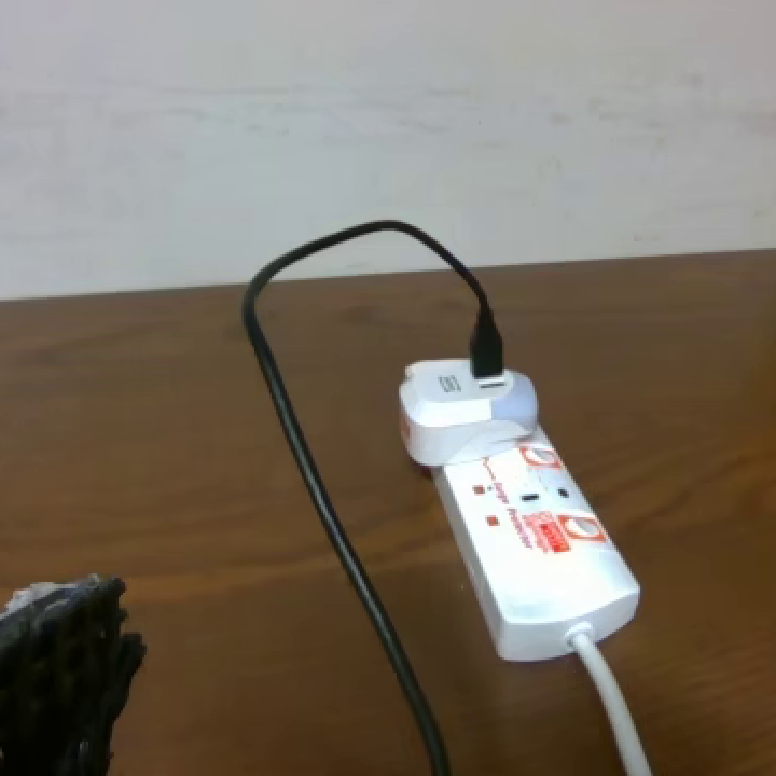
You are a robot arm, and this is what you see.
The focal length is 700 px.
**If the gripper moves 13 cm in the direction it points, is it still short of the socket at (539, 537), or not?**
yep

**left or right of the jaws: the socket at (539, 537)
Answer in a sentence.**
Relative to my fingers, the socket at (539, 537) is on my right.

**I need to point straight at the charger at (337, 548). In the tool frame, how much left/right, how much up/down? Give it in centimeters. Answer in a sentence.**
Aligning the claw with the charger at (337, 548) in gripper coordinates takes 5.6 cm to the left and 13.3 cm down.

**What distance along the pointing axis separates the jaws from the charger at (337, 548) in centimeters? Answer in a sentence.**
Counting only the direction the gripper points, the charger at (337, 548) is ahead of the jaw tips by 19.3 cm.

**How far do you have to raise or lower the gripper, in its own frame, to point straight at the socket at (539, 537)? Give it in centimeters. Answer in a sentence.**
The up/down move of the end effector in its own frame that lines it up with the socket at (539, 537) is 11.5 cm down.

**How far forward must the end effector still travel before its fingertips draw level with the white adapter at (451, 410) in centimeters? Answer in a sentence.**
Counting only the direction the gripper points, the white adapter at (451, 410) is ahead of the jaw tips by 24.1 cm.

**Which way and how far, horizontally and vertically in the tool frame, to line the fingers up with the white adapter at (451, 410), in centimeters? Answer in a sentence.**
The sideways and vertical offset from the gripper's axis to the white adapter at (451, 410) is 0.3 cm to the left and 8.5 cm down.

